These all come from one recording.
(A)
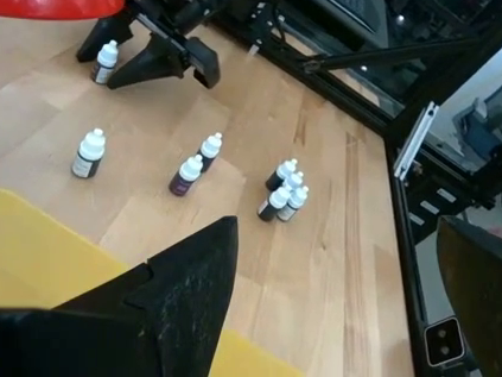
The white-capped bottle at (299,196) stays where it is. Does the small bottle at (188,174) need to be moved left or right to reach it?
right
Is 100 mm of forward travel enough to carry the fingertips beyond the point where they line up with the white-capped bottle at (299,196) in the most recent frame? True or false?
False.
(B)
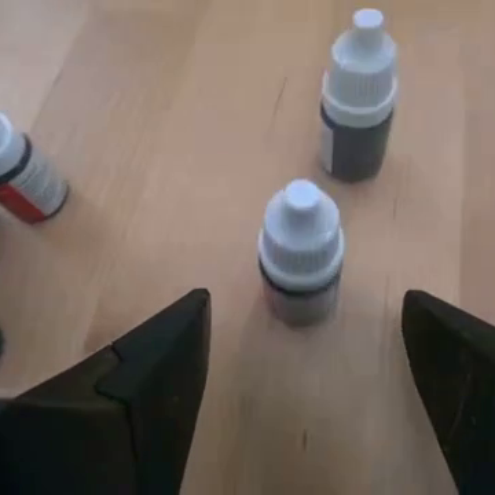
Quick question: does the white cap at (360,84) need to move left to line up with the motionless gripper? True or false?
True.
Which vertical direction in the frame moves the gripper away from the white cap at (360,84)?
down
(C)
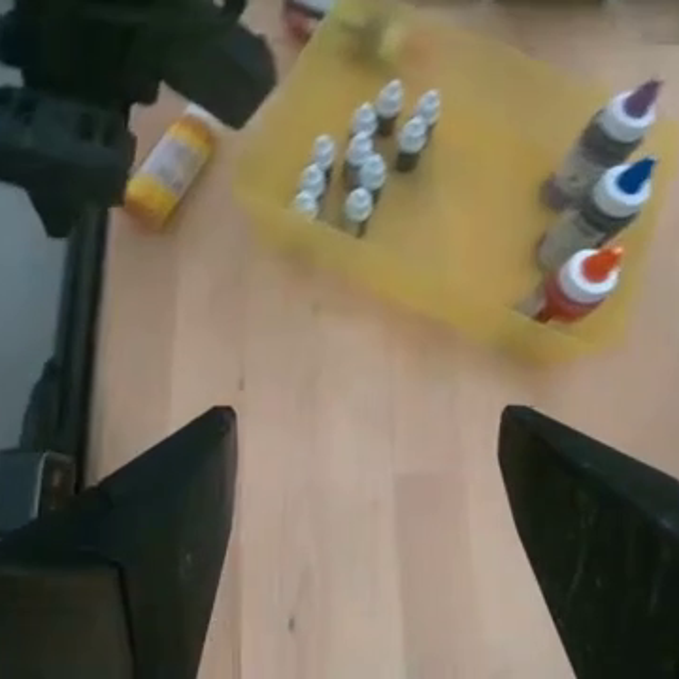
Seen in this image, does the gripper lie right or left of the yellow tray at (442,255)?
left
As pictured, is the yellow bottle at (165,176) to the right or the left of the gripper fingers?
left
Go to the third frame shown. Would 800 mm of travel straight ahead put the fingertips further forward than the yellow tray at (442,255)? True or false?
True.
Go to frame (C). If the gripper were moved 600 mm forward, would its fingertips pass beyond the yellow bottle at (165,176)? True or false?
True.
